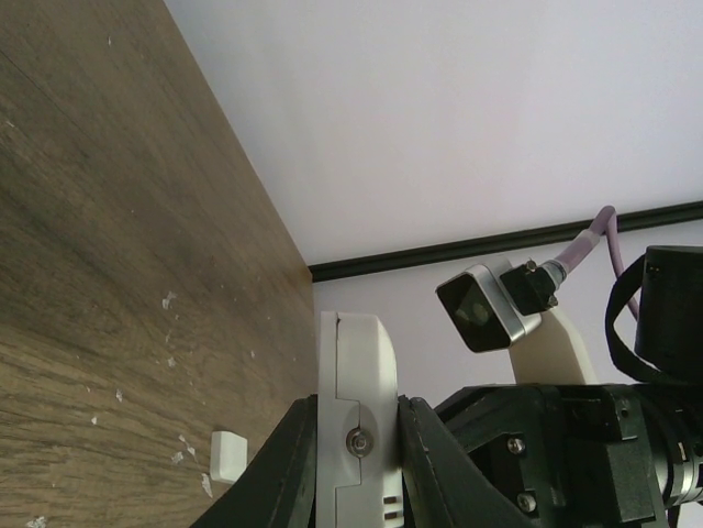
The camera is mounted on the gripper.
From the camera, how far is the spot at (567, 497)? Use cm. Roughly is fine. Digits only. 16
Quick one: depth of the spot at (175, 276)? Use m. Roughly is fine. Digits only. 0.34
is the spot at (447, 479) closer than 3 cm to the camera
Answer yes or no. No
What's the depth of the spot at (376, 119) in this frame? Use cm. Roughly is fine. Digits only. 61
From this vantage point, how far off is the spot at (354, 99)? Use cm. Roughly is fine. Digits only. 58
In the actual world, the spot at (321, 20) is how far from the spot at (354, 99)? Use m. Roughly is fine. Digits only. 0.12
